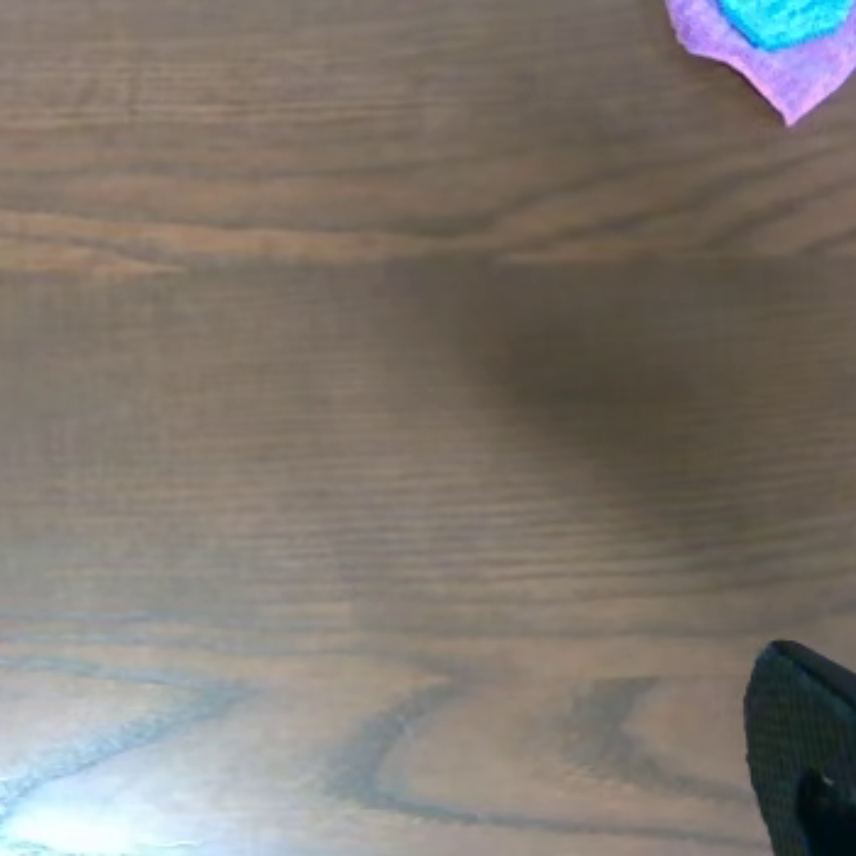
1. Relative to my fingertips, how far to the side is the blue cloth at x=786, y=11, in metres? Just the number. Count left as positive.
-0.209
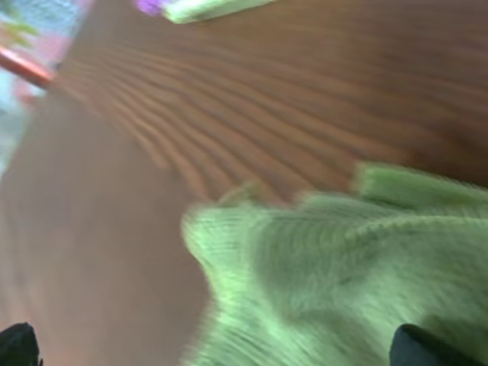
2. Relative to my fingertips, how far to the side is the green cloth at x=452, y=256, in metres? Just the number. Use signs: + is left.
-0.067
